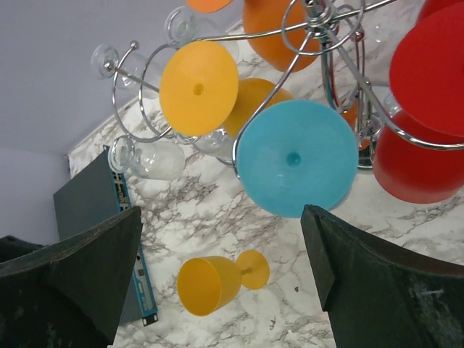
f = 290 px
The red bowl at (416, 174) sideways from the fingers: how far? Tell me briefly.

About 16 centimetres right.

How much farther forward along the tool axis is the red bowl at (416, 174) than the fingertips? Tell me briefly.

Roughly 7 centimetres.

which way to nudge the arm for the thin red disc at (428, 61), left or right
Tell me briefly.

Pretty sure it's right.

Forward distance along the gripper's axis, fingertips to the thin red disc at (428, 61)? Tell me briefly.

6 centimetres ahead.

